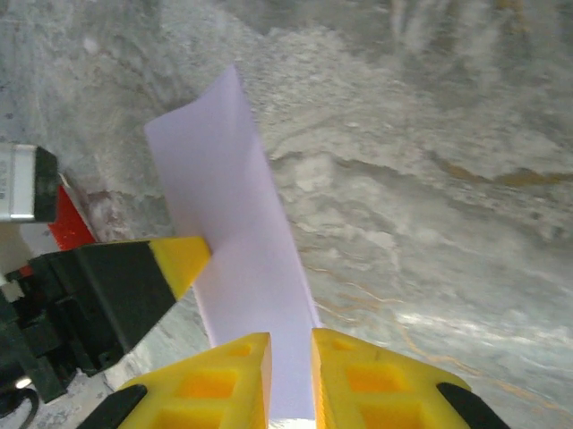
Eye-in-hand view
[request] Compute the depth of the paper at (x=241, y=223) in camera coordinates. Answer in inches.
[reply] The depth of the paper at (x=241, y=223) is 8.2 inches.
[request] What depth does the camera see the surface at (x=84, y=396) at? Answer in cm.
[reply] Looking through the camera, the surface at (x=84, y=396) is about 69.6 centimetres away.
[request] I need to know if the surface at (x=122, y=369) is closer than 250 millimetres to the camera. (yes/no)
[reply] no
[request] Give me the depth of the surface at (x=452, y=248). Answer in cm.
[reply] Relative to the camera, the surface at (x=452, y=248) sits at a depth of 12.0 centimetres.
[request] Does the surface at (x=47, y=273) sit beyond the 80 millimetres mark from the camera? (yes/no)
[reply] yes
